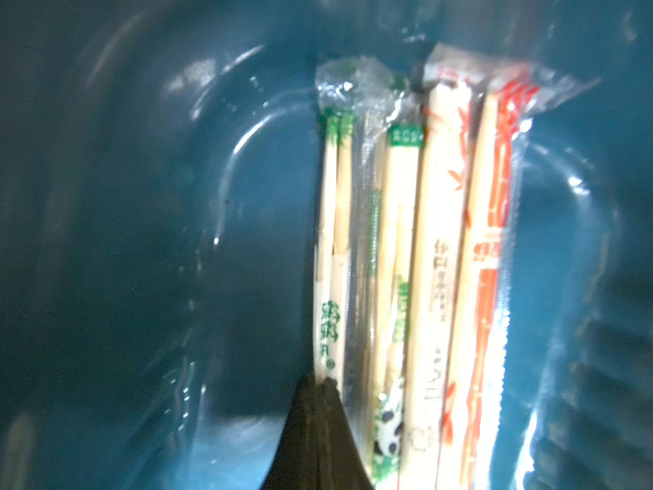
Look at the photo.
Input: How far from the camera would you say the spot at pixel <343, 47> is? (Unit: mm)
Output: About 72 millimeters.
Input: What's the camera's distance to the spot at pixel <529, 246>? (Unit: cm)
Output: It's roughly 10 centimeters from the lens.
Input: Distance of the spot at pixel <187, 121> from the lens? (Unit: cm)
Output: Estimated at 7 centimeters.
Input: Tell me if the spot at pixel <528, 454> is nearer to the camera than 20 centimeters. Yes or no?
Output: yes
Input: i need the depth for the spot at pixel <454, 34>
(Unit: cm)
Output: Close to 7 centimeters.
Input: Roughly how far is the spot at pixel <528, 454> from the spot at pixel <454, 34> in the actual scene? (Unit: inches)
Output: ~6 inches
